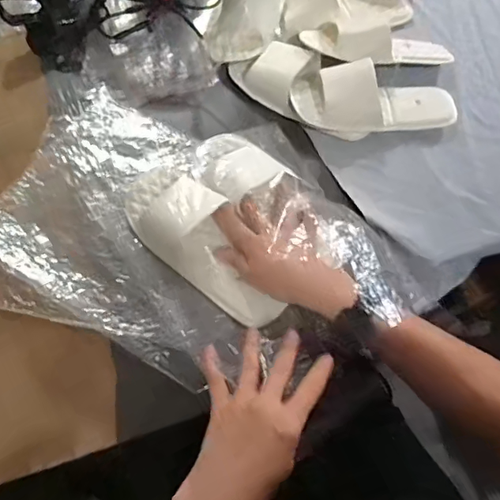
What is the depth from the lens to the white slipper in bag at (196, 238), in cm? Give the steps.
Edges: (135, 182), (286, 307)
Real size across the view ≈ 23.5 cm
Apparent size = √((286 − 135)² + (307 − 182)²) = 196 px
Focal length ≈ 460 px
Depth = focal length × real size / apparent size = 460 × 23.5 / 196 = 55.2 cm
